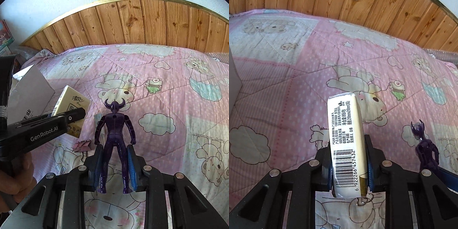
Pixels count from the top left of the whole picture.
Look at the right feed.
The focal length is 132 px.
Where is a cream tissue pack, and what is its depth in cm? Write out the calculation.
Position in the image: (345, 133)
Edge pixels: (330, 147), (364, 143)
Size in pixels = sqrt((364 - 330)**2 + (147 - 143)**2) = 34 px
Physical size ~ 2.3 cm
Distance from the camera = focal length * physical size / size in pixels = 132 * 2.3 / 34 = 8.9 cm
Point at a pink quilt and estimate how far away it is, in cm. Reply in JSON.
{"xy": [286, 95], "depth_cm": 17.9}
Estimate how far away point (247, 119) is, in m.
0.14
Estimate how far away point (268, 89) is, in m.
0.17
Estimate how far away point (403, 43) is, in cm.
41.5
